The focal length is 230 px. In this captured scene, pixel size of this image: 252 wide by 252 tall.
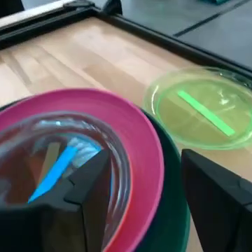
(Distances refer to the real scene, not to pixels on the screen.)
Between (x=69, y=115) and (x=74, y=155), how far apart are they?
45 millimetres

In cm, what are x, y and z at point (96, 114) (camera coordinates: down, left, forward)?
(-1.1, 2.9, 22.3)

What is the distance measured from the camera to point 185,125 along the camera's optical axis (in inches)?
11.30

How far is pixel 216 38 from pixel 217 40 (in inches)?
1.97

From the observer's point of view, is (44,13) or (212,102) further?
(44,13)

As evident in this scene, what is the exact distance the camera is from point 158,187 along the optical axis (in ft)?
0.53

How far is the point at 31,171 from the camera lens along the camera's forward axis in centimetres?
20.6

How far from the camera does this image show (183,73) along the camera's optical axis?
0.36 meters

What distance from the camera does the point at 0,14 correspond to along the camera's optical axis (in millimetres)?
2039

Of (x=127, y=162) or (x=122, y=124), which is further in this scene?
(x=122, y=124)

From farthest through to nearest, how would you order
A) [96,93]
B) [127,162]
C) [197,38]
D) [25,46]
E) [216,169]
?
[197,38]
[25,46]
[96,93]
[127,162]
[216,169]

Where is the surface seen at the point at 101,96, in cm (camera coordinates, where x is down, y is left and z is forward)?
(-3.1, 2.6, 23.8)

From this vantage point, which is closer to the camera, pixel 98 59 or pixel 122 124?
pixel 122 124

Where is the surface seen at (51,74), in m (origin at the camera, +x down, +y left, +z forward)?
(-0.090, 0.130, 0.392)

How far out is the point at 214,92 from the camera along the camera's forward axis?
0.33 m

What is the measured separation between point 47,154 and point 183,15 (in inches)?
116.43

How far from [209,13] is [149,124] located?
119.20 inches

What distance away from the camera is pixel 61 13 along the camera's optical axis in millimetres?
566

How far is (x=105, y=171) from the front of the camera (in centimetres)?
8.5

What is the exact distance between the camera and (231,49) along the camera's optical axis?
2.13 metres

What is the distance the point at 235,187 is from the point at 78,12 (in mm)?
585

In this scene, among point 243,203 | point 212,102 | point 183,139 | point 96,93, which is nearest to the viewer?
point 243,203

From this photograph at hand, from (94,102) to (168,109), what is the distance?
11.8 cm
